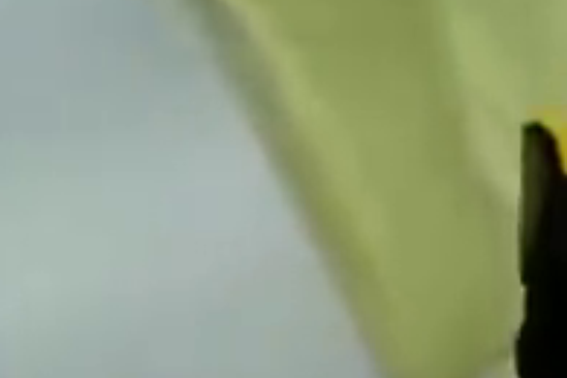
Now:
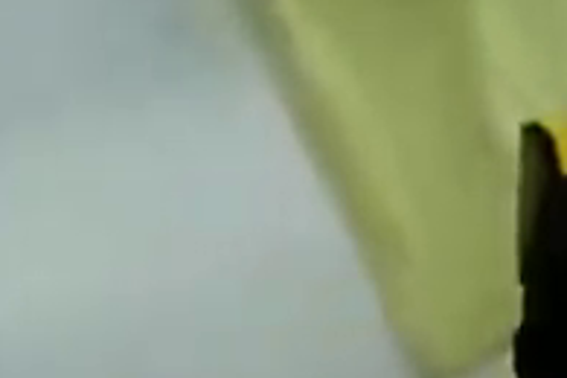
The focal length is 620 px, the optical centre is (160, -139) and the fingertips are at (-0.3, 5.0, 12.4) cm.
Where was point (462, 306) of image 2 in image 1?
[438, 328]
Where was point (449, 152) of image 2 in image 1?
[423, 172]
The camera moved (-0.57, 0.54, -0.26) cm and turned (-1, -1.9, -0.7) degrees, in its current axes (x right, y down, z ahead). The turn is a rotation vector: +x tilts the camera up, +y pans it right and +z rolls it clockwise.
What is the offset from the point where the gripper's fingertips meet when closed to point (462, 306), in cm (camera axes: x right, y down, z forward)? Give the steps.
Same point in image 1: (438, 328)
Lens distortion: too large to triangulate
Depth by eye: about 16.7 cm
Right of the camera: about 11.3 cm
Down from the camera: about 16.7 cm
From the fingertips = (right, down, depth) - fingertips = (11.3, 16.7, 16.7) - (-0.3, 5.0, 12.4) = (11.6, 11.7, 4.3) cm
Would closing now pinch that exact spot? no
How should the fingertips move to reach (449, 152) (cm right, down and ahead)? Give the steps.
Same point in image 1: (423, 172)
Lens distortion: too large to triangulate
Depth by eye: about 21.9 cm
Right of the camera: about 12.1 cm
Down from the camera: about 12.2 cm
From the fingertips = (right, down, depth) - fingertips = (12.1, 12.2, 21.9) - (-0.3, 5.0, 12.4) = (12.4, 7.2, 9.5) cm
Would closing now pinch that exact spot? no
